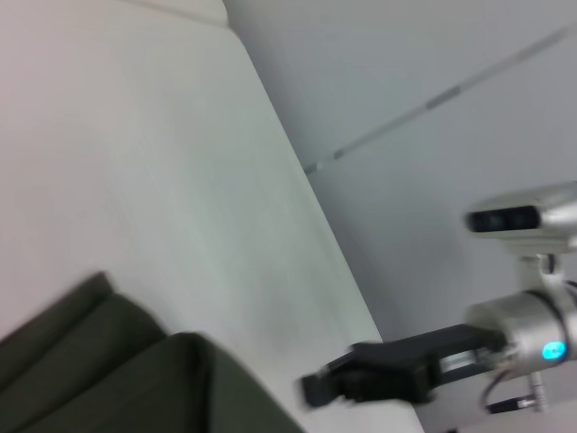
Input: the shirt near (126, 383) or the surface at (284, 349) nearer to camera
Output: the shirt near (126, 383)
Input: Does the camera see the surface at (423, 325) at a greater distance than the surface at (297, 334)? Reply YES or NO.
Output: YES
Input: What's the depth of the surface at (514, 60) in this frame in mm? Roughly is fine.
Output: 630mm
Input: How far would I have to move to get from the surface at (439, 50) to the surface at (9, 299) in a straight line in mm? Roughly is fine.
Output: 526mm
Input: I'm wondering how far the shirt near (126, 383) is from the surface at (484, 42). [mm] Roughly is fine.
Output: 517mm
